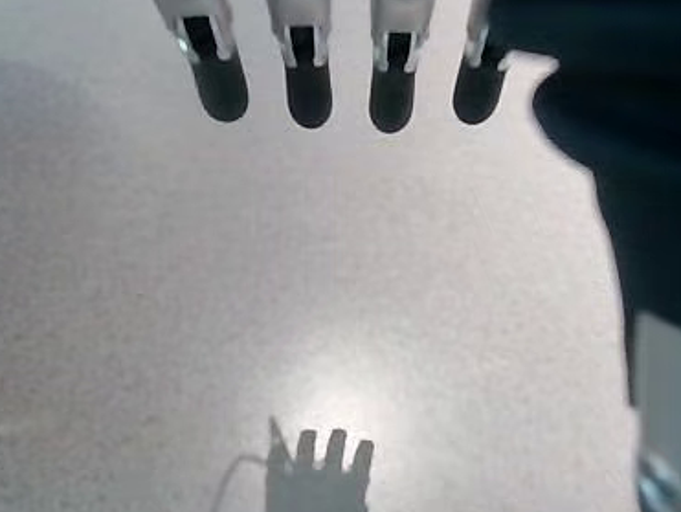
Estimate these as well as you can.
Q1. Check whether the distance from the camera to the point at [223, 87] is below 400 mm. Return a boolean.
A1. true

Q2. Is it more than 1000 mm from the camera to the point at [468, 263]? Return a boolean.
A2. false

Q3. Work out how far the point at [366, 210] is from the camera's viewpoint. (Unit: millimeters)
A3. 545

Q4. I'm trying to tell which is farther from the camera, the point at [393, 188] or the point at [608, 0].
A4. point at [393, 188]

